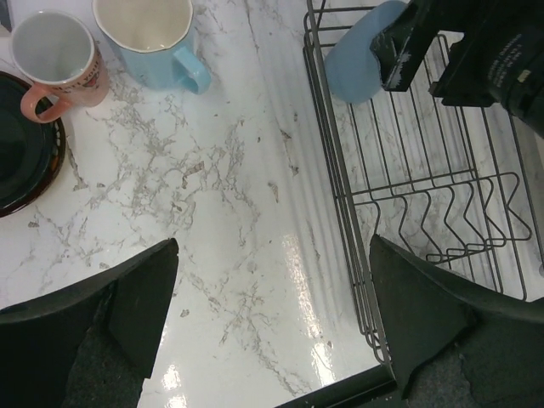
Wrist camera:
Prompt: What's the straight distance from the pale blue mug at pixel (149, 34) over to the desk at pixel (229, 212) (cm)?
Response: My estimate is 20.7 cm.

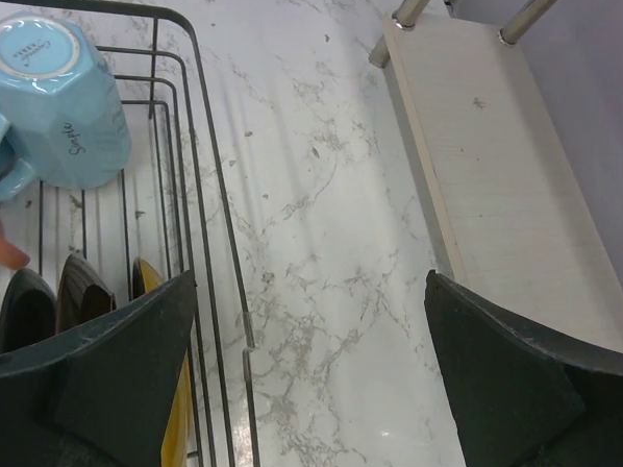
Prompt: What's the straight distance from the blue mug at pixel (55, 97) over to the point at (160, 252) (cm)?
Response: My estimate is 15.1 cm.

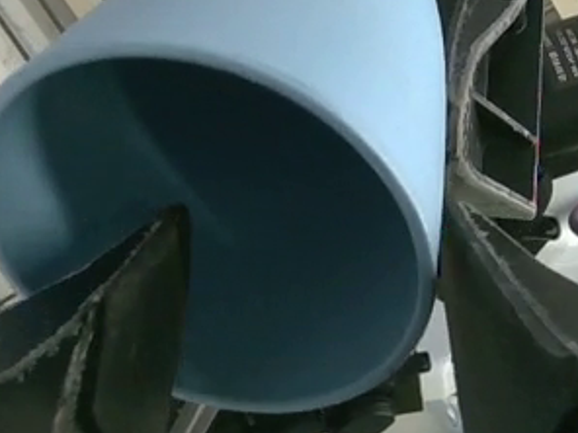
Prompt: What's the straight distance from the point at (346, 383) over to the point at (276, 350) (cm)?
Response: My estimate is 1.7 cm.

